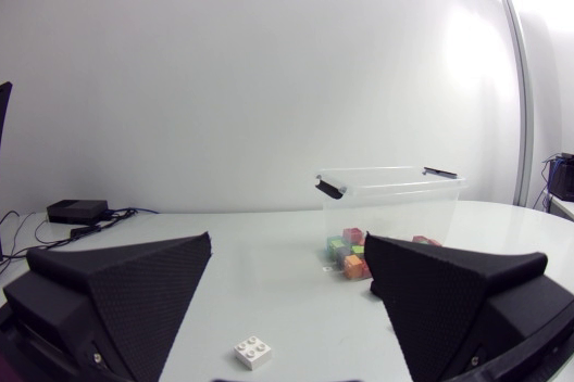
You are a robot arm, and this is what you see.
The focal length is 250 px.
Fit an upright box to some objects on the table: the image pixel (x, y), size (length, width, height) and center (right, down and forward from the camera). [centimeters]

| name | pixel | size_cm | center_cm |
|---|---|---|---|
| white toy brick | [252, 352] | [3.2, 3.2, 2.2] | [-3.9, 19.3, 24.2] |

